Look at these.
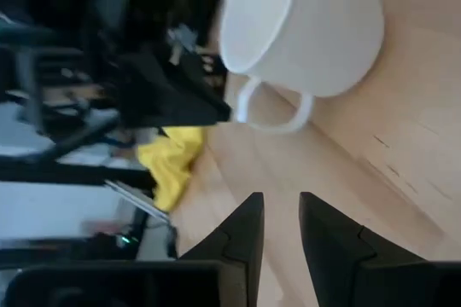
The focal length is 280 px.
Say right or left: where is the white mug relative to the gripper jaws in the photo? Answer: right
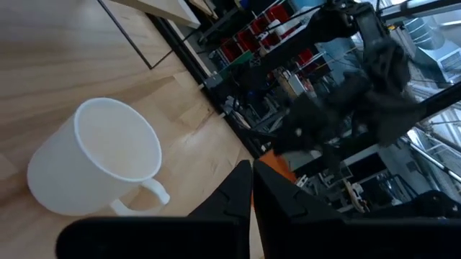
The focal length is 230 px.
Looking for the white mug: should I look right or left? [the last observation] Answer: left
